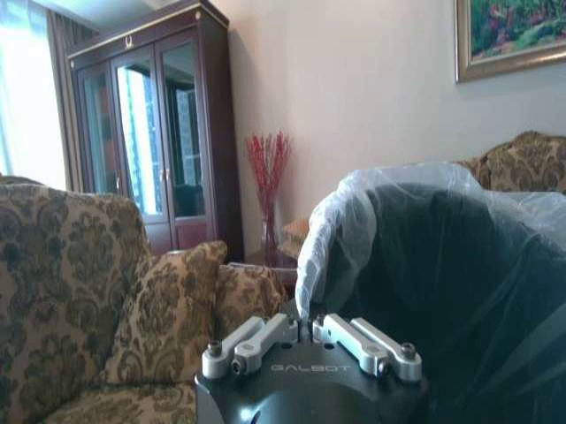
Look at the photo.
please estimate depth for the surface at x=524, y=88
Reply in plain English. Looking through the camera, the surface at x=524, y=88 is about 1.85 m away.
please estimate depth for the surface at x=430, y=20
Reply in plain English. Looking through the camera, the surface at x=430, y=20 is about 2.01 m away.
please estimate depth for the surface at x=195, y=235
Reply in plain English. Looking through the camera, the surface at x=195, y=235 is about 2.32 m away.
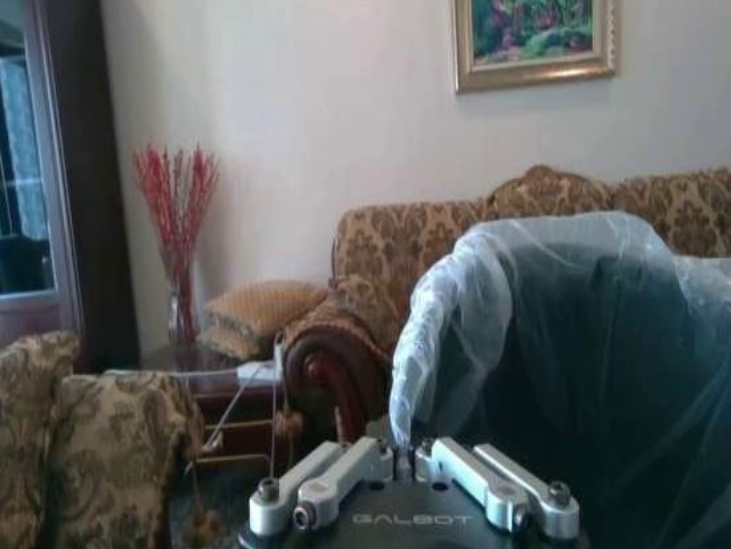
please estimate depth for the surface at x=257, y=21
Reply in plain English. Looking through the camera, the surface at x=257, y=21 is about 2.20 m away.
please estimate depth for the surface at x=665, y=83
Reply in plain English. Looking through the camera, the surface at x=665, y=83 is about 2.13 m away.
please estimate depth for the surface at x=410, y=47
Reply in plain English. Looking through the camera, the surface at x=410, y=47 is about 2.18 m away.
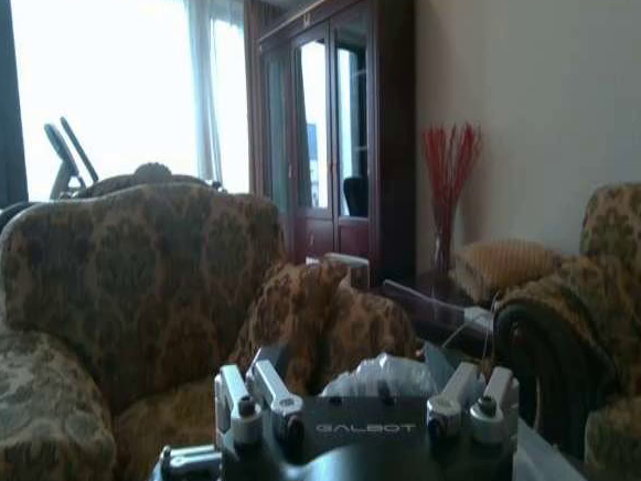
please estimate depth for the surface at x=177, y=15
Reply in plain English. Looking through the camera, the surface at x=177, y=15 is about 3.11 m away.
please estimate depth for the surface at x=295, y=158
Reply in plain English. Looking through the camera, the surface at x=295, y=158 is about 3.08 m away.
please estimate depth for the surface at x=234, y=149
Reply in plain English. Looking through the camera, the surface at x=234, y=149 is about 3.42 m away.
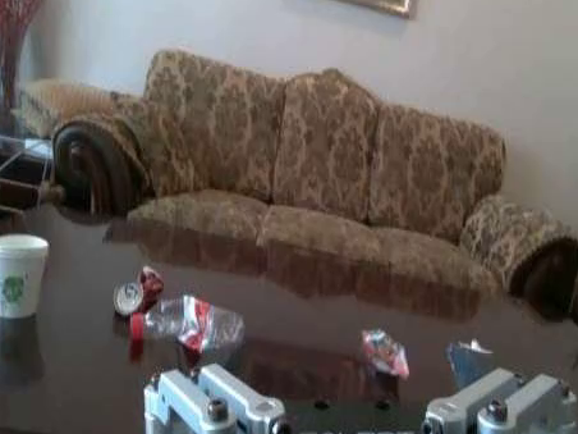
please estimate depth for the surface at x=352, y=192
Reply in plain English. Looking through the camera, the surface at x=352, y=192 is about 2.26 m away.
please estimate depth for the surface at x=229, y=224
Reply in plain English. Looking through the camera, the surface at x=229, y=224 is about 1.73 m away.
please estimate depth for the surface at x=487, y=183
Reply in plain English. Looking through the camera, the surface at x=487, y=183 is about 2.23 m away.
